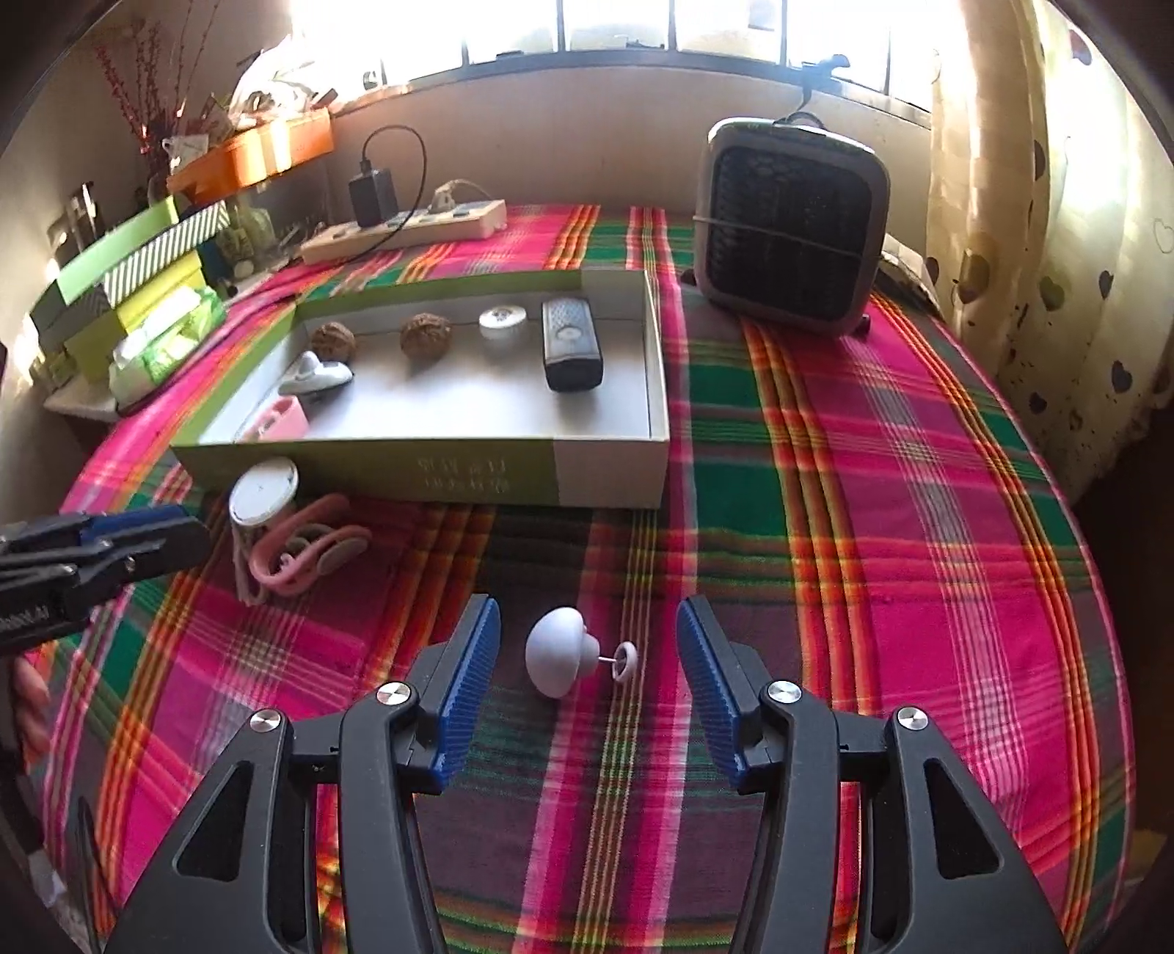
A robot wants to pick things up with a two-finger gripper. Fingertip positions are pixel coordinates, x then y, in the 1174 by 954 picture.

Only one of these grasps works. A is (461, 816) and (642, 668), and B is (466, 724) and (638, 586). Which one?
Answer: B

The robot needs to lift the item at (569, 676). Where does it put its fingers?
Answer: [[553, 605], [583, 724]]

